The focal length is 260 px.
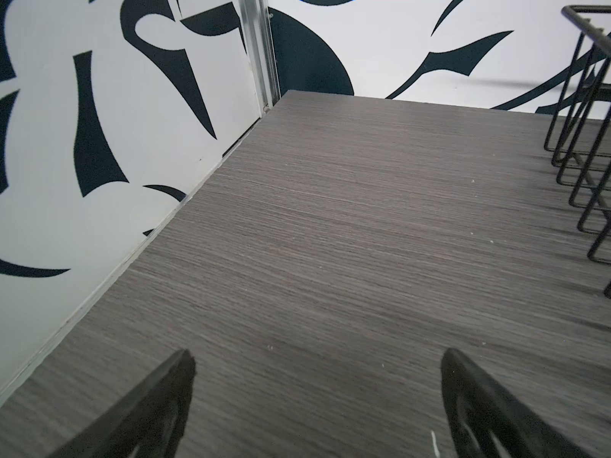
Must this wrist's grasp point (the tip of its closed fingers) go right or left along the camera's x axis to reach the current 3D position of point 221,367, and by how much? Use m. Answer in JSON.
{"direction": "left", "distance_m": 0.050}

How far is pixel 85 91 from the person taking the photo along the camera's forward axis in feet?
0.676

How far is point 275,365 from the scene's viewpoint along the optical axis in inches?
5.76

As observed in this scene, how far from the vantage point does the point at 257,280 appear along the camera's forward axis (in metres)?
0.189

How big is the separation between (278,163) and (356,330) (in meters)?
0.187

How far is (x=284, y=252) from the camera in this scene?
204 mm

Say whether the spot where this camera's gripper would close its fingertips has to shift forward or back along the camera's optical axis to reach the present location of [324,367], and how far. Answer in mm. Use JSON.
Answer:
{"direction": "forward", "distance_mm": 48}

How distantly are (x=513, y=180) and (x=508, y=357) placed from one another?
0.175m

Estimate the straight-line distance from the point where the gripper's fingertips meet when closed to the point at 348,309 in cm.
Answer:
7.6

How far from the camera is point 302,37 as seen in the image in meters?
0.375

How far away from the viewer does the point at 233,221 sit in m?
0.229

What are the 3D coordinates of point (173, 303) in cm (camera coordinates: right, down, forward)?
(-9.1, 4.8, 18.2)

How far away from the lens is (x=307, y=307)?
0.171 meters

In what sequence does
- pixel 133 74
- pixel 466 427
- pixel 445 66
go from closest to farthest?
1. pixel 466 427
2. pixel 133 74
3. pixel 445 66

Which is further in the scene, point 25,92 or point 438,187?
point 438,187

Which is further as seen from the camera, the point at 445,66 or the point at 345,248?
the point at 445,66

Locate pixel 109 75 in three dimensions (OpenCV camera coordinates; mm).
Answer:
(-168, -123, 218)

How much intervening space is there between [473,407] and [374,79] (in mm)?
403

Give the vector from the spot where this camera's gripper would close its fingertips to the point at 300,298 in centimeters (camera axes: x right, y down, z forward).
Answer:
(-0.6, -0.3, 8.0)

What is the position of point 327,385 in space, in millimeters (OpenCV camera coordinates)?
(12, 78, 138)

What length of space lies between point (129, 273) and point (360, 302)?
173 mm

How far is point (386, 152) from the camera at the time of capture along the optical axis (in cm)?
28.5

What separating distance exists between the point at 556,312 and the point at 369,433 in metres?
0.138

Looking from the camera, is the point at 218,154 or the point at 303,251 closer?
the point at 303,251

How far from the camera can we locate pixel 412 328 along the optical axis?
156mm

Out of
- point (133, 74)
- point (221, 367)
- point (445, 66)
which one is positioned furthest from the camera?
point (445, 66)

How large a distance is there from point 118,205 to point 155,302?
0.403 ft
